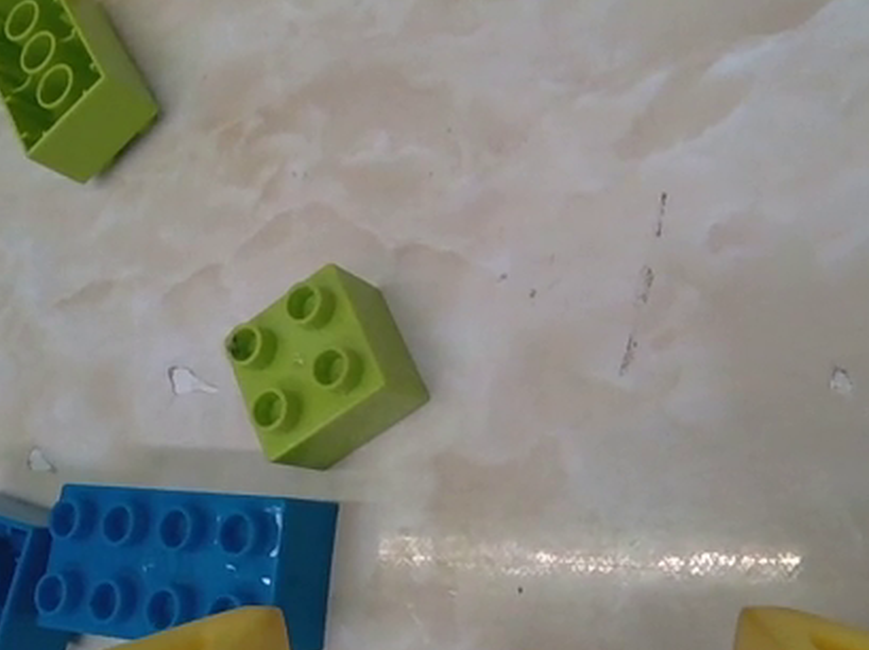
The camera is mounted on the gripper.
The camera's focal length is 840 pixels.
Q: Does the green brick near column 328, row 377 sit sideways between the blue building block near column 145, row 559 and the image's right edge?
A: yes
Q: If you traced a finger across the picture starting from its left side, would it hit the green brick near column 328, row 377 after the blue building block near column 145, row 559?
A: yes
